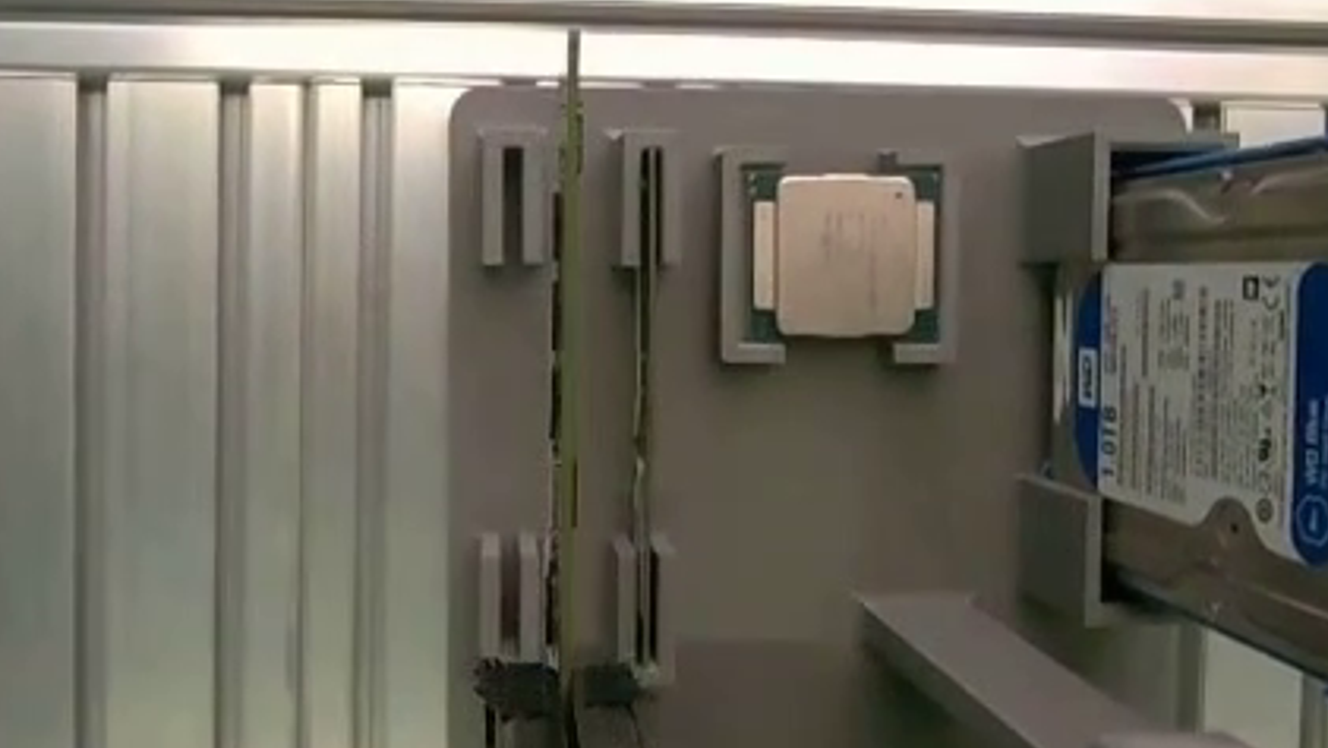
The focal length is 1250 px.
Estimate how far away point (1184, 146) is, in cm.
30.9
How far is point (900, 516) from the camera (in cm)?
34.8
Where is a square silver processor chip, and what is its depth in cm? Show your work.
Position in the image: (843, 244)
Opposite edges: (846, 175), (846, 336)
Apparent span = 336 - 175 = 161 px
True span ~ 4.3 cm
Depth = focal length * true span / apparent span = 1250 * 4.3 / 161 = 33.4 cm
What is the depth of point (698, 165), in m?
0.342
